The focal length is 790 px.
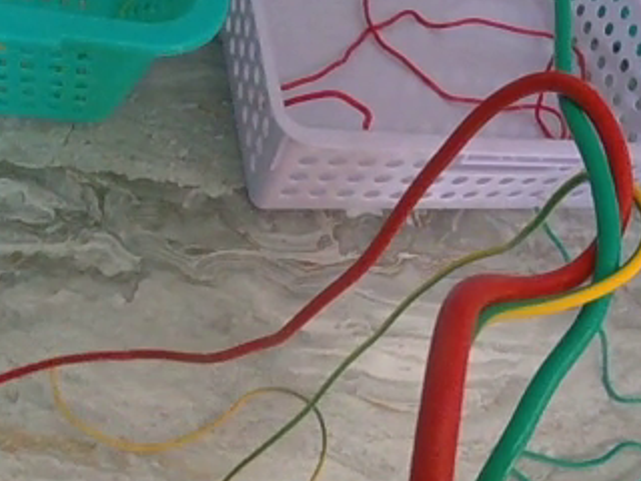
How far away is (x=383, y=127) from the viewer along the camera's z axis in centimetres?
45.7

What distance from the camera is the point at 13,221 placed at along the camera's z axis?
36.6 centimetres

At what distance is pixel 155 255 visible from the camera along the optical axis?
37.9 cm

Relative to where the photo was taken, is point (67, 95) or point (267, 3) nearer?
point (67, 95)

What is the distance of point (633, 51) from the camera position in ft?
1.539

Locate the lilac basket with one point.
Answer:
(405, 171)

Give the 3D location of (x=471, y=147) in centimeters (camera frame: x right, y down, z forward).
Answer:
(7.1, -4.3, 36.3)

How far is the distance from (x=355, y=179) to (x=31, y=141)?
0.506ft

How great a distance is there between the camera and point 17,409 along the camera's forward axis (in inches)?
12.91

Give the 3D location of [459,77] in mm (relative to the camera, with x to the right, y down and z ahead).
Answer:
(89, -104, 498)

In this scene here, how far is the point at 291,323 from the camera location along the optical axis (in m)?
0.383

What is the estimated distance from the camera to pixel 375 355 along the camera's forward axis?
0.389m

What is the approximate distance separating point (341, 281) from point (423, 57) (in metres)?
0.177

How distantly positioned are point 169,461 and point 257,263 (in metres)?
0.105

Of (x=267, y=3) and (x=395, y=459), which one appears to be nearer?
(x=395, y=459)

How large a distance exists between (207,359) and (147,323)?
3.1 cm

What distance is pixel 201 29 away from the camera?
313 mm

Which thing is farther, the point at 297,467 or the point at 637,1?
the point at 637,1
